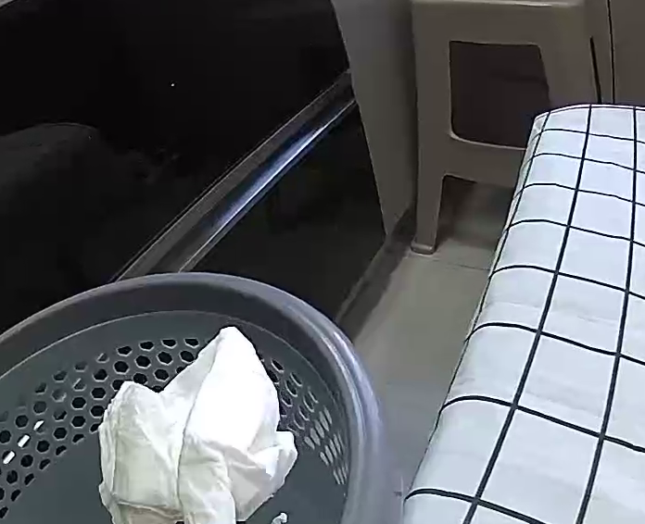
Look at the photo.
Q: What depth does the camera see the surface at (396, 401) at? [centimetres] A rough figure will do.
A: 79
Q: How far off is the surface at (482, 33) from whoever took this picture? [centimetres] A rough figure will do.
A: 80
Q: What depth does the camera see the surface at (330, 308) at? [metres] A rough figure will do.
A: 0.81
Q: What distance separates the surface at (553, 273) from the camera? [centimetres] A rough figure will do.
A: 28
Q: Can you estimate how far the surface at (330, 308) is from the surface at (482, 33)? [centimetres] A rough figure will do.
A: 49
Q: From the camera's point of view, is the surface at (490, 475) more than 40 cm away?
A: no
